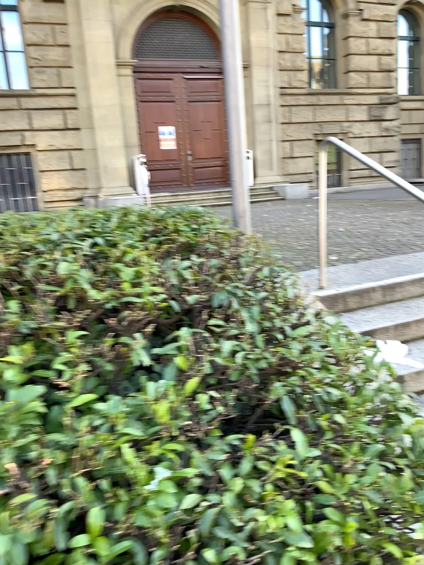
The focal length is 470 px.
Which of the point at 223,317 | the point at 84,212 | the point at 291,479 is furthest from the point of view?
the point at 84,212

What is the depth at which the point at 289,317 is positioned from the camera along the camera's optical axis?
1758mm

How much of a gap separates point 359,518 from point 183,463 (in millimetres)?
465

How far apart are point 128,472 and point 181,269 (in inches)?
35.5

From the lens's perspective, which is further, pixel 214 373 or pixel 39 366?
pixel 39 366

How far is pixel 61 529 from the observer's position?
3.41 feet

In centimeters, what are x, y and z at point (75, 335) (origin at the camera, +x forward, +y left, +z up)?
(148, 43, -19)

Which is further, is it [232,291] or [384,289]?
[384,289]

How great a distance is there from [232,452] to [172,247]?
3.53 ft

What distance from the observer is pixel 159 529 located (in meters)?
1.06

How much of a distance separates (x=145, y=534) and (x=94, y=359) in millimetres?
582

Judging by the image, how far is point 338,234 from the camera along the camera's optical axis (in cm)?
481

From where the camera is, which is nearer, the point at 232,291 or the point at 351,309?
the point at 232,291

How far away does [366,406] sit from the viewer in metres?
1.39

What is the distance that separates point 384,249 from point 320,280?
1414 mm

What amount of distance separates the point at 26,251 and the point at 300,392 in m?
1.19

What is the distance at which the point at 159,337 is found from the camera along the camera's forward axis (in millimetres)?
1584

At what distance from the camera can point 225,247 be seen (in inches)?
82.5

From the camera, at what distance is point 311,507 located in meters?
1.14

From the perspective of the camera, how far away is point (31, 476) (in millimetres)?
1171

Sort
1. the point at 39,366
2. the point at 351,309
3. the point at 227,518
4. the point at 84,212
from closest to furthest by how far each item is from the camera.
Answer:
the point at 227,518 → the point at 39,366 → the point at 84,212 → the point at 351,309

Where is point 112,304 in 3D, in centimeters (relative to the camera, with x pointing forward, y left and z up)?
(167, 35, -10)

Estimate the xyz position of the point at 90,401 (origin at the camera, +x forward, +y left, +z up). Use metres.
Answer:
(1.35, 0.35, -0.36)
